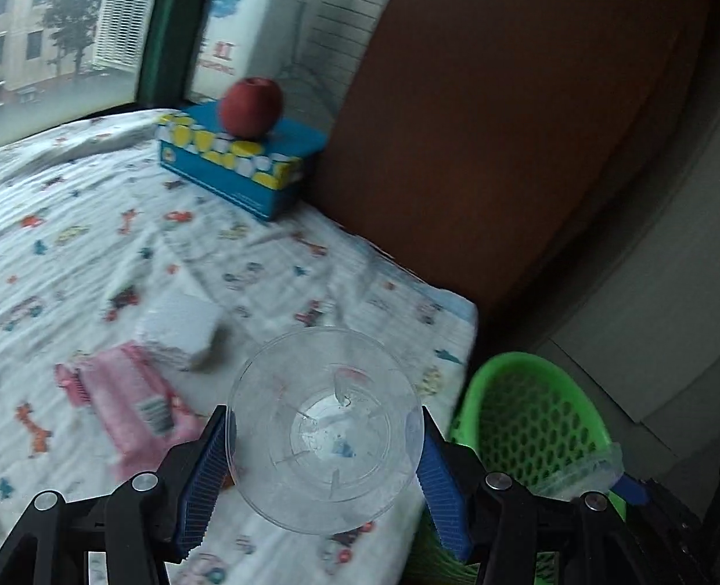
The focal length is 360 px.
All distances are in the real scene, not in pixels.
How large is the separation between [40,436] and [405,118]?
18.81 inches

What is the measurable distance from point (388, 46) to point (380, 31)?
0.022 metres

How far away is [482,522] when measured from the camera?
0.207 feet

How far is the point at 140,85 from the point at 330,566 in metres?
0.847

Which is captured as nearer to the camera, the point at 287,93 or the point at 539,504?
the point at 539,504

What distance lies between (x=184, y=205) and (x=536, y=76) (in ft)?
1.474

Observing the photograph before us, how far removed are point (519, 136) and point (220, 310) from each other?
1.198 ft

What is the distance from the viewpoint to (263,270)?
0.387 metres

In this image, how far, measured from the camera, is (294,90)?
96.5 centimetres

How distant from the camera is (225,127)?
40.5 cm

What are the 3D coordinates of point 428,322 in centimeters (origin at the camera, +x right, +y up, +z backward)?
(8.2, -3.4, -41.8)

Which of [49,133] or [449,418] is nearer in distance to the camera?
[449,418]

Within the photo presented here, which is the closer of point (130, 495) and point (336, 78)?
point (130, 495)

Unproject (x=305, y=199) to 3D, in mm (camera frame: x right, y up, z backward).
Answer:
(-76, 133, -495)

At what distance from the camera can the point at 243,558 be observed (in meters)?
0.183

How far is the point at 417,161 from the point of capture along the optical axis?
407mm

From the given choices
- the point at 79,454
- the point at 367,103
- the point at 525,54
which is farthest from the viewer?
the point at 367,103

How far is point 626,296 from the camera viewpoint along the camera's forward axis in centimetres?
55.8

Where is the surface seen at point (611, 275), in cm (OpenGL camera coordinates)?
(48.3, 4.2, -55.9)

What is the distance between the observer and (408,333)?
0.393m

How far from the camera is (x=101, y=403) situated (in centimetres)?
18.8

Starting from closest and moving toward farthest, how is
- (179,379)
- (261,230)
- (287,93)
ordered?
(179,379) < (261,230) < (287,93)

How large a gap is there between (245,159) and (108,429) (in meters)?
0.334
